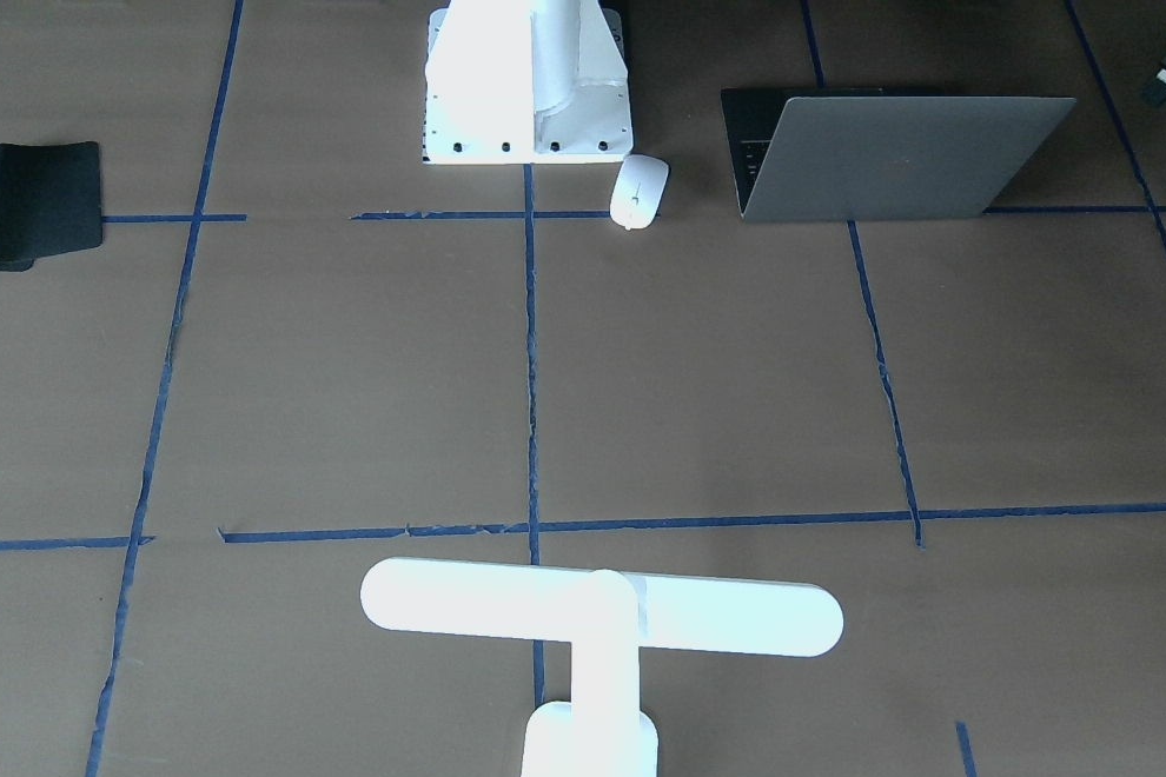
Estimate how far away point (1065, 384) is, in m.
0.930
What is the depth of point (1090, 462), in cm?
89.3
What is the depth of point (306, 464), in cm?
85.2
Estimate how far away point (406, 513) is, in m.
0.839
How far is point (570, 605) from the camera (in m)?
0.467
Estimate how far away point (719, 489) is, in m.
0.861
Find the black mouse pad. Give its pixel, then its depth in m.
(39, 200), 0.975 m
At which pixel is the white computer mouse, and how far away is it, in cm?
(638, 187), 99.2 cm
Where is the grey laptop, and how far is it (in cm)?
(807, 153), 87.7 cm
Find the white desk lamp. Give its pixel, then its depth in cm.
(590, 765), 42.3 cm
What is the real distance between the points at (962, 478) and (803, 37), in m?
0.666
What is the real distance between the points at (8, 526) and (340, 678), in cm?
37.4
